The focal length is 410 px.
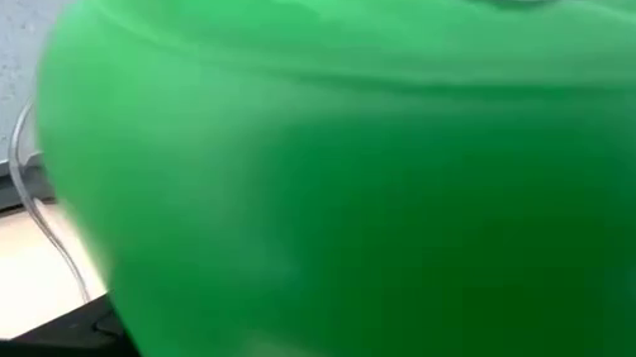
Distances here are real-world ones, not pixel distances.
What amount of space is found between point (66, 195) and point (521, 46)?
0.264m

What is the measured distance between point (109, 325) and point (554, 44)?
10.31 inches

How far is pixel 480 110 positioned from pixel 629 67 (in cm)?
9.9

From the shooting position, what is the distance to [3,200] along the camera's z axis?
206 millimetres

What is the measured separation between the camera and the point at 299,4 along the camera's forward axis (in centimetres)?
24.7

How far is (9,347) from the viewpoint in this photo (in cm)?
4.2

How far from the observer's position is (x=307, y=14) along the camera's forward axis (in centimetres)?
24.3

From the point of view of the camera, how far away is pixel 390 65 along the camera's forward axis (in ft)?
0.730

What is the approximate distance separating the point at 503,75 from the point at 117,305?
0.711 feet

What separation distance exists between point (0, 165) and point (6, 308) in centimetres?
7.0

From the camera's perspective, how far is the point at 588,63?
0.226 m

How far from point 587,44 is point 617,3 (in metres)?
0.048

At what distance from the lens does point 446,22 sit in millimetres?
243

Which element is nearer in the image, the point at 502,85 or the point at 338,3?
the point at 502,85

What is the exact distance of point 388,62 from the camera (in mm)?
223

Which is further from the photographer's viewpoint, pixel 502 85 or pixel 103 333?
pixel 502 85

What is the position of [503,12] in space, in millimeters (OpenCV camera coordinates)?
(114, -102, 248)

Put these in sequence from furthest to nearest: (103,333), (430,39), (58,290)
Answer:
(430,39) > (58,290) > (103,333)

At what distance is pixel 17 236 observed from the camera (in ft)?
0.686

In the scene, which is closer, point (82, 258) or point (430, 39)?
point (82, 258)

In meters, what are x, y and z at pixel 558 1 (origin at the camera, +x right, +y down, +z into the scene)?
(0.151, -0.111, 0.252)

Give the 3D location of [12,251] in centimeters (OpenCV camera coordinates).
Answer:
(-15.4, 3.7, 20.8)

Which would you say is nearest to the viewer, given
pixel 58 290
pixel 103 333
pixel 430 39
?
pixel 103 333
